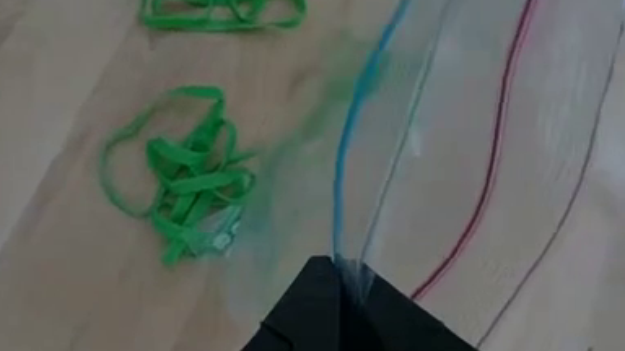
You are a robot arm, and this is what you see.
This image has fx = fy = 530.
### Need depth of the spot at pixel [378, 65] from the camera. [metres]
Close to 0.292 metres.

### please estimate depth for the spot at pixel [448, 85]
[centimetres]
That's 30.5 centimetres.

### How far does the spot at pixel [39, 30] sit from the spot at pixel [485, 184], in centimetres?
Approximately 24.2 centimetres.

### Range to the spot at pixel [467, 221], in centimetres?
I'd estimate 29.7 centimetres.

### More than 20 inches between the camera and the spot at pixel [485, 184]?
nope

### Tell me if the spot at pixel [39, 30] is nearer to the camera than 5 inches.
nope

